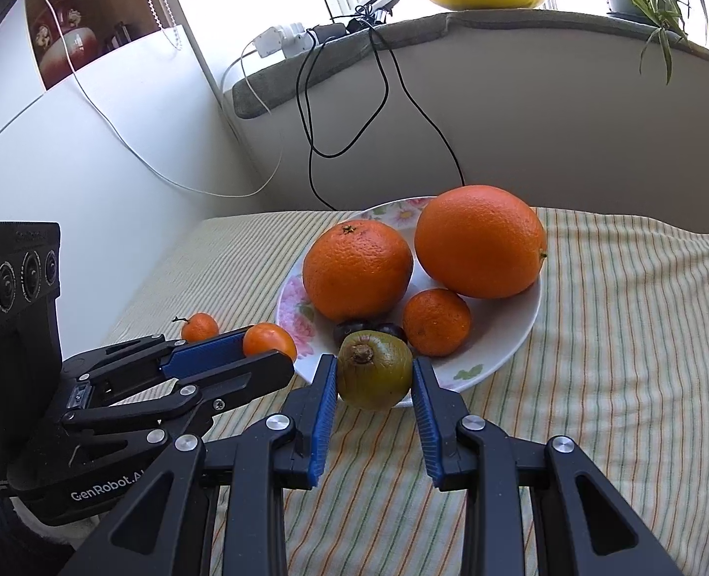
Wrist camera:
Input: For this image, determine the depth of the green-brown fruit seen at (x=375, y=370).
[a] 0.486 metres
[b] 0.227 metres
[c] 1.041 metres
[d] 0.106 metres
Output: [d] 0.106 metres
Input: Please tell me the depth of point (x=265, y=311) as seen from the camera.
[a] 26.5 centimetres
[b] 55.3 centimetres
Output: [a] 26.5 centimetres
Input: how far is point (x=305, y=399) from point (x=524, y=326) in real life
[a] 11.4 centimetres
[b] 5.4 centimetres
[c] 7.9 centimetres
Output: [a] 11.4 centimetres
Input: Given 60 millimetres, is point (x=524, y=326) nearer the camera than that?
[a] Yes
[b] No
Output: [b] No
